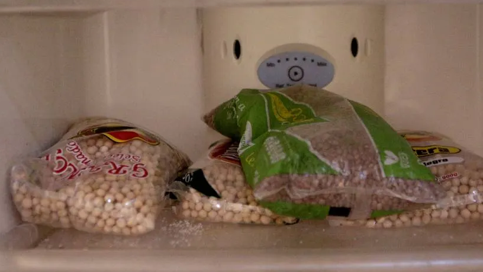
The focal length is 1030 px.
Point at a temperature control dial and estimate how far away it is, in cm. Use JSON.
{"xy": [295, 70], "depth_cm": 96.0}
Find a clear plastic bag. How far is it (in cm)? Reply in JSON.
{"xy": [322, 154], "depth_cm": 79.3}
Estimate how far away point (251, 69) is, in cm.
97.1
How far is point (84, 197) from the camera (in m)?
0.812
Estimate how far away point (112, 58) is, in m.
1.042
